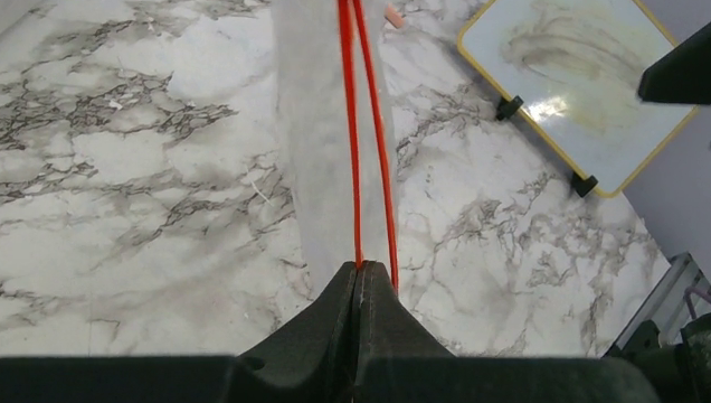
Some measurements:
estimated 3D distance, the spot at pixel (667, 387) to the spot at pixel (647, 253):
26.2 cm
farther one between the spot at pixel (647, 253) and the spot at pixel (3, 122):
the spot at pixel (647, 253)
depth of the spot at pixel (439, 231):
47.6 cm
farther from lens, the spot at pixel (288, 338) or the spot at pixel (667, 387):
the spot at pixel (667, 387)
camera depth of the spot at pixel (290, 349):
8.0 cm
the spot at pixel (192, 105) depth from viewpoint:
39.4 cm
